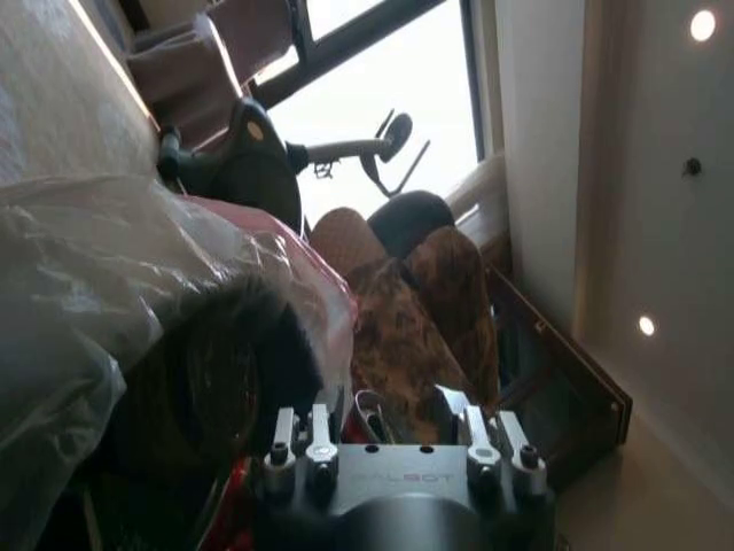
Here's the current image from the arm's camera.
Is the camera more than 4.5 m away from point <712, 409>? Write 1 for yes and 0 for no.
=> 0
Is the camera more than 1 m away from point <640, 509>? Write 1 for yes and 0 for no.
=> 1
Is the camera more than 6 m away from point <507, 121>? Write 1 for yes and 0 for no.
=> 0
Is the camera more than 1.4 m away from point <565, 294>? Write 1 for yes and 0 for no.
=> 1
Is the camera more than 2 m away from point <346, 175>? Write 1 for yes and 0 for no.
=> 1
